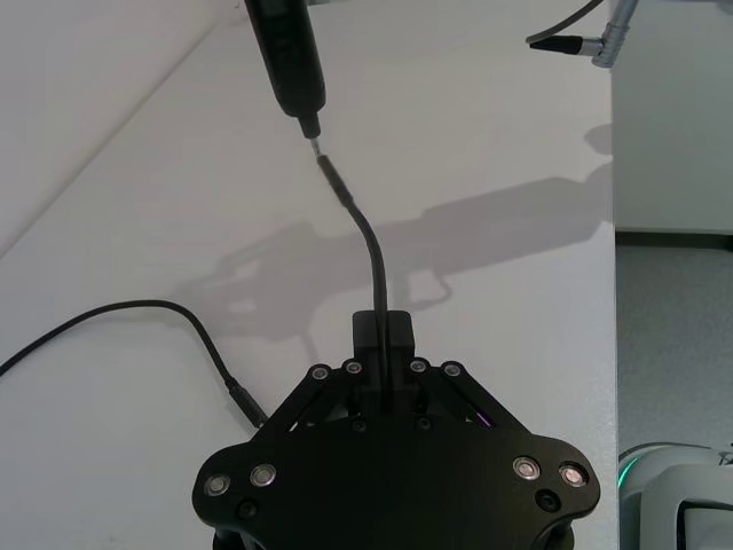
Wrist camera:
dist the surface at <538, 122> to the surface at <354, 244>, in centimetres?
Roughly 18.9 centimetres
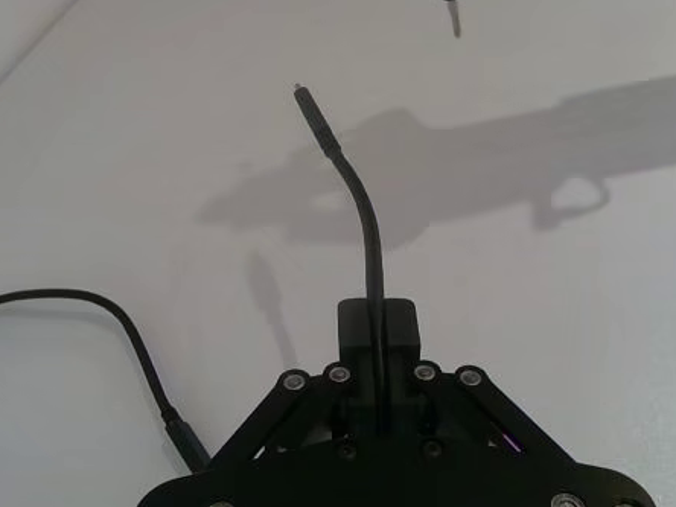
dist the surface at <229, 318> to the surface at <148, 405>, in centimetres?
Roughly 5.1 centimetres
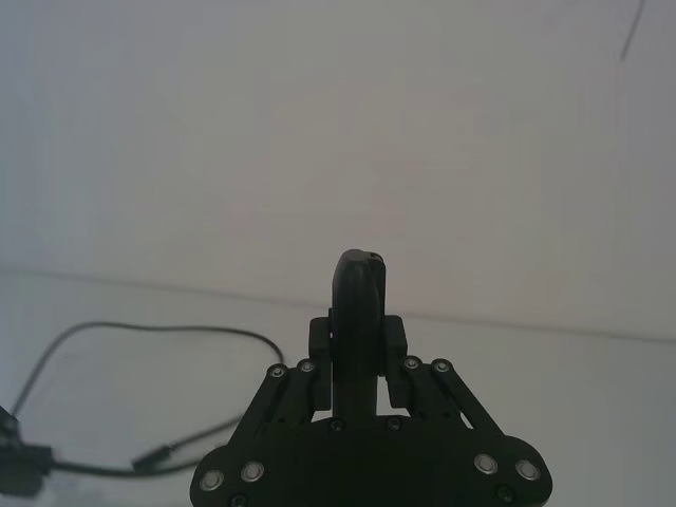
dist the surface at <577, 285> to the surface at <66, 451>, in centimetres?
Roughly 50.6 centimetres
